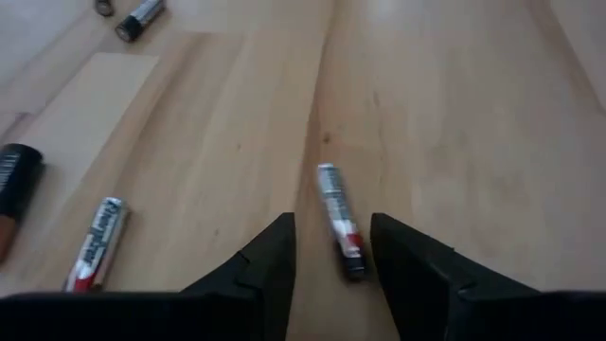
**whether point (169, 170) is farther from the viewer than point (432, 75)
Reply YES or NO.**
NO.

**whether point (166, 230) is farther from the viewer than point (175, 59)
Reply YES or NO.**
NO.

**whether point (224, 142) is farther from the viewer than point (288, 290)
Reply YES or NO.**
YES.

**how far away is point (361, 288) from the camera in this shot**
105 mm.

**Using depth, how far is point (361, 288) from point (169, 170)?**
93 mm.

